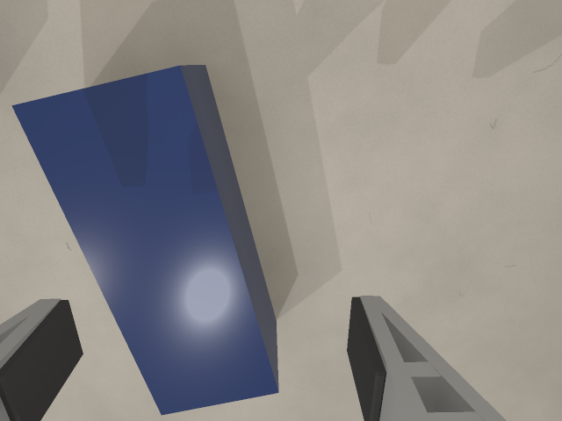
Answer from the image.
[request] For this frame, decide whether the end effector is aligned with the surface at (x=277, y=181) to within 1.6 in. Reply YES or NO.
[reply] YES
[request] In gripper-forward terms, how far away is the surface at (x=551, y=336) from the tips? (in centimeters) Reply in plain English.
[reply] Counting only the direction the gripper points, the surface at (x=551, y=336) is ahead of the jaw tips by 8.4 cm.
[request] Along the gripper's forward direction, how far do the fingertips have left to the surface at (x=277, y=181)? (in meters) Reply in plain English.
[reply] The approach-axis offset between the TCP and the surface at (x=277, y=181) is 0.083 m.
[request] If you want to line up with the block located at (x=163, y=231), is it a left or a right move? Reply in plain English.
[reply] With respect to the fingers, the block located at (x=163, y=231) is located on the left.
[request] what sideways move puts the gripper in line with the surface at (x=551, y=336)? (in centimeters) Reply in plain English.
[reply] The lateral move that lines the hand up with the surface at (x=551, y=336) is 16.0 cm to the right.
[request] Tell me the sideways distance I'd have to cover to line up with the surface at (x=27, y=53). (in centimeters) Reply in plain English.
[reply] Seen from the wrist camera, the surface at (x=27, y=53) is offset from the fingertips by 7.7 cm to the left.
